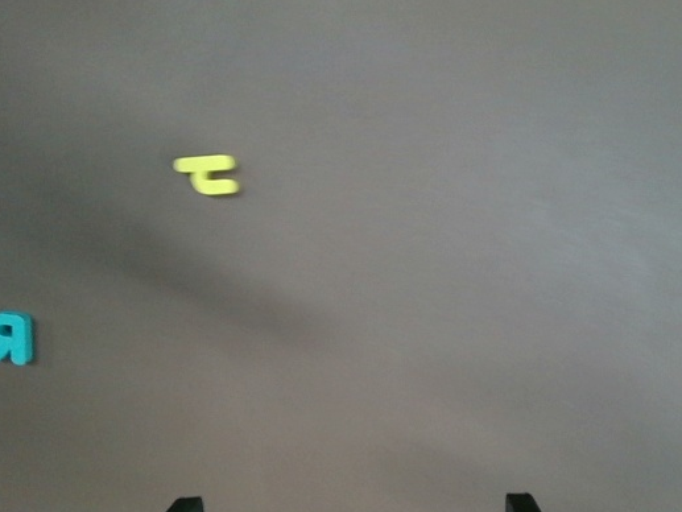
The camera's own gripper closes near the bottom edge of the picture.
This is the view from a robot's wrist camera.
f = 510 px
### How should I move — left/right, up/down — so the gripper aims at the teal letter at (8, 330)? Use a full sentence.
Depth aside, aligning with the teal letter at (8, 330) needs a move of 0.242 m to the left and 0.030 m up.

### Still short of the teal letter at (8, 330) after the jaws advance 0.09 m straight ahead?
yes

